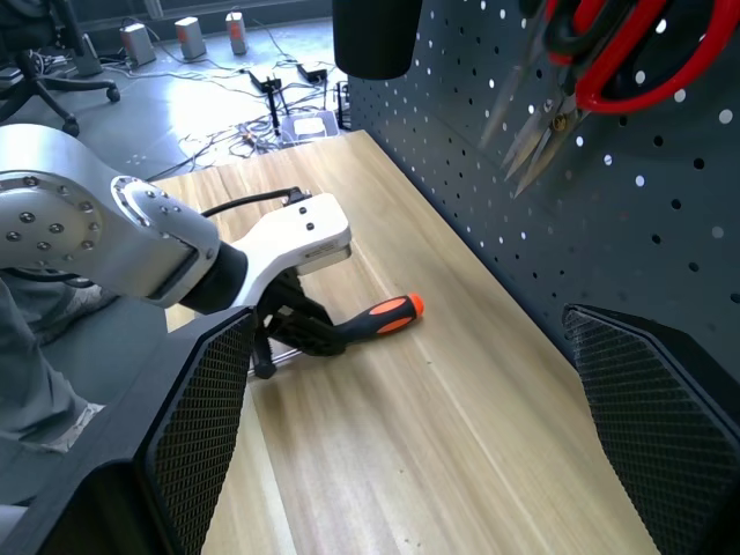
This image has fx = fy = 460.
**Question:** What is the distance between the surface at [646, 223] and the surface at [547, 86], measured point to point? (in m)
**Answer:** 0.104

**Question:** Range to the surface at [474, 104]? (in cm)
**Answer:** 36.5

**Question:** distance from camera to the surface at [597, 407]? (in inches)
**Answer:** 3.6

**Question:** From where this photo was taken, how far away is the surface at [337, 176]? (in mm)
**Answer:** 552

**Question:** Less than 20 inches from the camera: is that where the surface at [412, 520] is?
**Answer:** yes

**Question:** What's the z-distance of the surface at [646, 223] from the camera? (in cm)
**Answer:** 24.7

